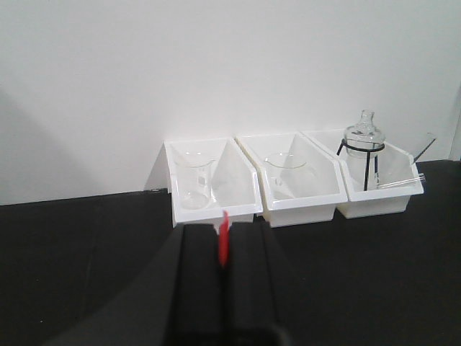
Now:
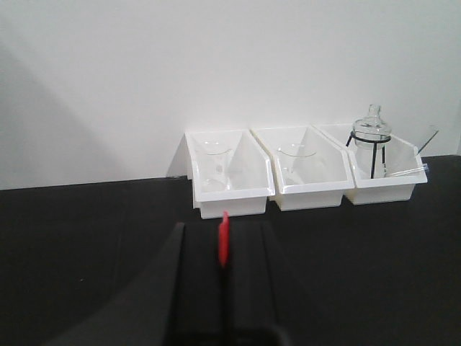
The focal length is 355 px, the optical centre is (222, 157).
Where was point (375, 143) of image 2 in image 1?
[368, 151]
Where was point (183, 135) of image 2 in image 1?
[162, 145]
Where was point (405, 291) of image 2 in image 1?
[407, 321]
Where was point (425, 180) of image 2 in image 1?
[421, 191]
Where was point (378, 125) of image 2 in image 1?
[371, 132]
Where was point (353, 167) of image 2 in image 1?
[345, 178]
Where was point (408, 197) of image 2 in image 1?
[403, 209]
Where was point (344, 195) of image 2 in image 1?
[337, 209]
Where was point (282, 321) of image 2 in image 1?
on the gripper
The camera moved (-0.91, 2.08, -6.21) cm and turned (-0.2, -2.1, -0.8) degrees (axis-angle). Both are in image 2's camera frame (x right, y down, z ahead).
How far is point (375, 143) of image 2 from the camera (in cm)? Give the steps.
Match in image 1: (368, 151)
Lens distortion: small
Without the rotation = (368, 151) rotated by (0.2, 2.1, 0.8) degrees = (384, 152)
Disparity in x = 384 - 375 = 9 px, too small to triangulate
Depth: about 73.2 cm
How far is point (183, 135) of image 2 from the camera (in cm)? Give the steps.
Match in image 1: (162, 145)
Lens distortion: small
Without the rotation = (162, 145) rotated by (0.2, 2.1, 0.8) degrees = (175, 143)
Disparity in x = 175 - 183 = -8 px, too small to triangulate
Depth: about 83.1 cm
